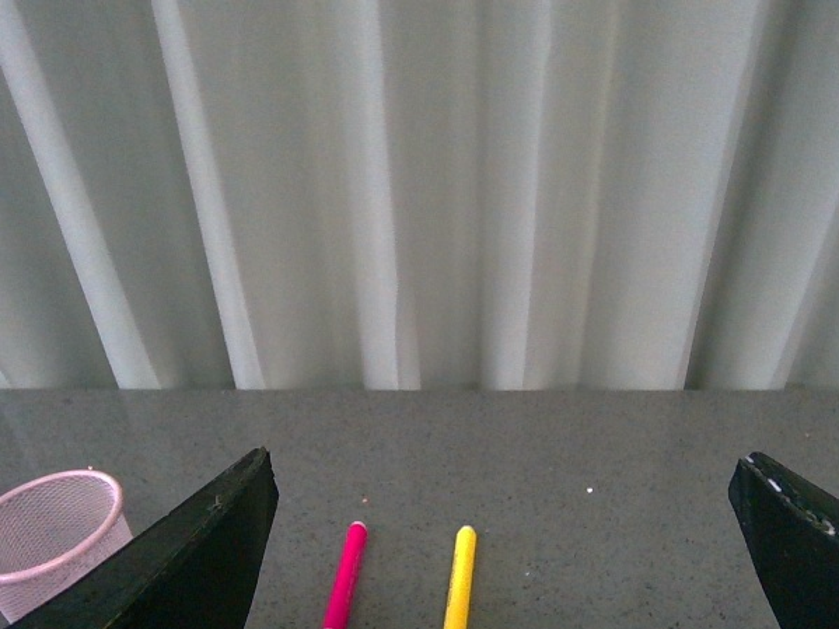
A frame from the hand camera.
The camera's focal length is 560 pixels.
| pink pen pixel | (339, 596) |
